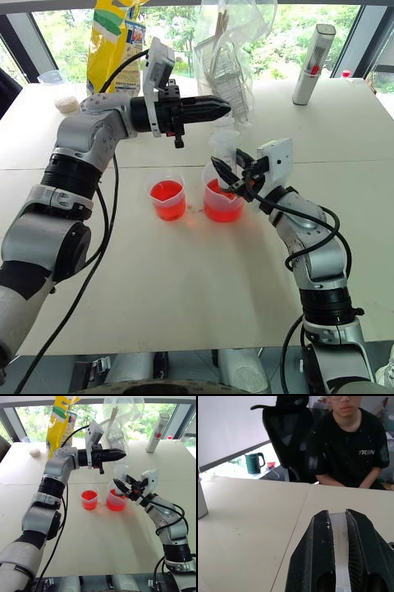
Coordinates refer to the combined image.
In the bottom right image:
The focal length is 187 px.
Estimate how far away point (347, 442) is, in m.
0.88
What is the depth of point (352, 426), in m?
0.86
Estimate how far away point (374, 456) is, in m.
0.92
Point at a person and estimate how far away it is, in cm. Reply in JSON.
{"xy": [349, 444], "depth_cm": 88.2}
